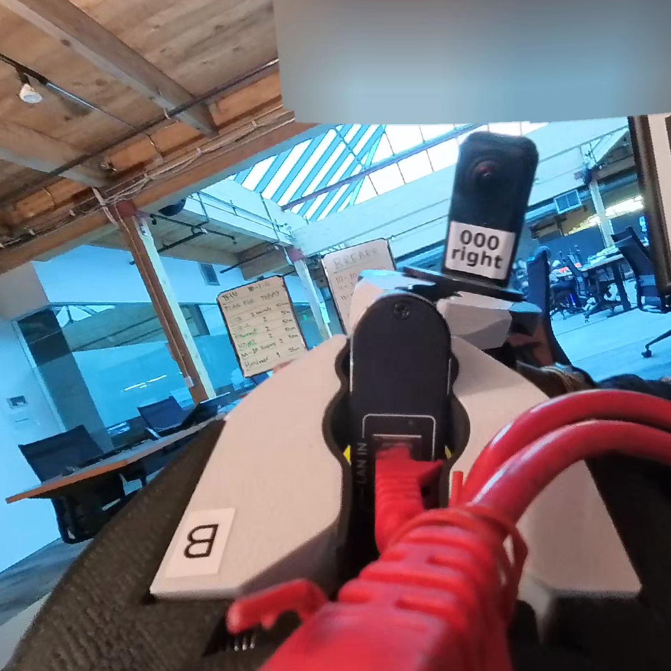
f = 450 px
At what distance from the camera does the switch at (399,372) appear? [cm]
9.7 centimeters.
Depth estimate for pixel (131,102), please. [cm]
432.1 centimeters.
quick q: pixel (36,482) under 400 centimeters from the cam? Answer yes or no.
No.
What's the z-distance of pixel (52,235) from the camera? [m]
5.327 meters.
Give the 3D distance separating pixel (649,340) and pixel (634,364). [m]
0.399 meters.
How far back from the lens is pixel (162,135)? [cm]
482.5 centimeters.
